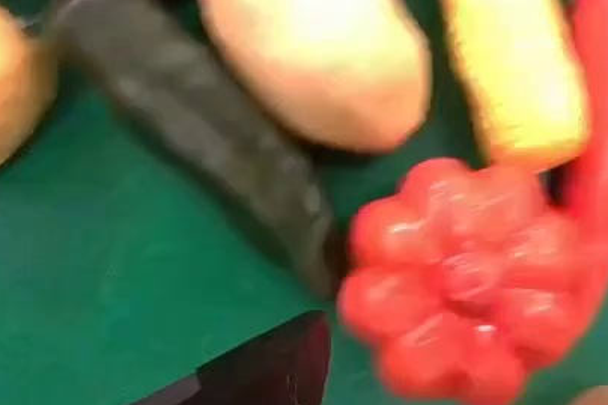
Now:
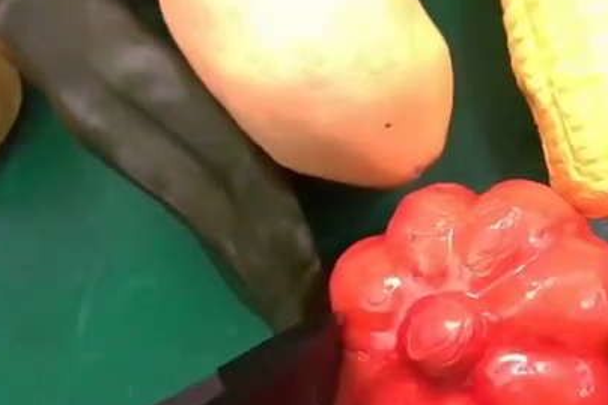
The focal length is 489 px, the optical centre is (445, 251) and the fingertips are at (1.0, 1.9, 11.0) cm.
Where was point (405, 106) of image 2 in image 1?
[398, 85]
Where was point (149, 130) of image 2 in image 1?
[188, 109]
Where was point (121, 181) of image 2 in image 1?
[146, 159]
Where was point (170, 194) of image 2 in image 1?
[209, 159]
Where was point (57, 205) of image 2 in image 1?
[80, 184]
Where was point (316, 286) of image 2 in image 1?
[334, 234]
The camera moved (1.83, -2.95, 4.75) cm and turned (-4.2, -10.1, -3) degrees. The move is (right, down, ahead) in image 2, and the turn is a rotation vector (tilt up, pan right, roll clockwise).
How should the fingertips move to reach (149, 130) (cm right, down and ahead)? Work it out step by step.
In image 1: (188, 109)
Lens distortion: small
Corrected for the turn = (188, 109) rotated by (4.2, 10.1, 3) degrees = (293, 70)
Disparity in x = 293 - 149 = 144 px
Pixels from centre = 293 - 445 = -152 px
Depth = (focal length * move right - pixels from centre * move ahead) / disparity = (489 * 1.83 - (-152) * 4.75) / 144 = (894.87 - (-722)) / 144 = 1616.87 / 144 = 11.2 cm
Right of the camera = (x - centre x) * depth / focal length = (149 - 445) * 11.2 / 489 = -6.8 cm
Down from the camera = (y - centre y) * depth / focal length = (130 - 251) * 11.2 / 489 = -2.8 cm
From the fingertips = (right, down, depth) - fingertips = (-6.8, -2.8, 11.2) - (1.0, 1.9, 11.0) = (-7.8, -4.7, 0.2) cm
Between the fingers? no
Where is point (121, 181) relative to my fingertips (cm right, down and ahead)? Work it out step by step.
In image 1: (146, 159)
Lens distortion: small
Corrected for the turn = (146, 159) rotated by (4.2, 10.1, 3) degrees = (256, 118)
Disparity in x = 256 - 121 = 135 px
Pixels from centre = 256 - 445 = -189 px
Depth = (focal length * move right - pixels from centre * move ahead) / disparity = (489 * 1.83 - (-189) * 4.75) / 135 = (894.87 - (-897.75)) / 135 = 1792.62 / 135 = 13.3 cm
Right of the camera = (x - centre x) * depth / focal length = (121 - 445) * 13.3 / 489 = -8.8 cm
Down from the camera = (y - centre y) * depth / focal length = (181 - 251) * 13.3 / 489 = -1.9 cm
From the fingertips = (right, down, depth) - fingertips = (-8.8, -1.9, 13.3) - (1.0, 1.9, 11.0) = (-9.8, -3.8, 2.3) cm
Between the fingers? no
